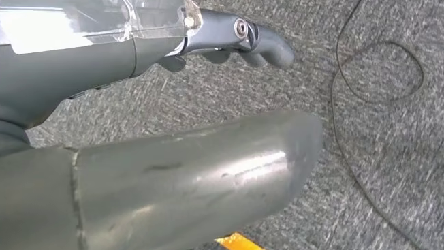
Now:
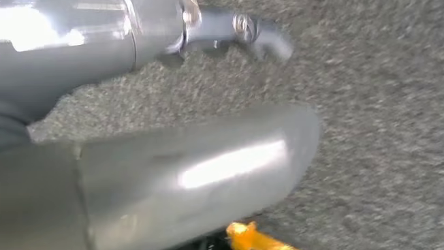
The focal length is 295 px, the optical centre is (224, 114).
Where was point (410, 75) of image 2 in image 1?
[380, 136]
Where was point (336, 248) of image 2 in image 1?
out of view
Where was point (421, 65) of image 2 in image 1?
[391, 129]
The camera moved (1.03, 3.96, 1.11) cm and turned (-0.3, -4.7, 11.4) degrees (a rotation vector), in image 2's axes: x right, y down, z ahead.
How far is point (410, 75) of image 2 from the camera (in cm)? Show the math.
Same point in image 1: (380, 136)
Lens distortion: small
Without the rotation = (380, 136) rotated by (0.3, 4.7, -11.4) degrees = (413, 100)
Shift in y = 100 − 75 = 25 px
Pixels from centre = 100 − 114 = -14 px
Depth = (focal length × move down − pixels from centre × move ahead) ÷ shift = (295 × 3.96 − (-14) × 1.11) ÷ 25 = (1168.2 − (-15.54)) ÷ 25 = 1183.74 ÷ 25 = 47.3 cm
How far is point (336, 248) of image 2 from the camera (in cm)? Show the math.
Same point in image 1: out of view, so can't triangulate
Depth ≈ 52.2 cm
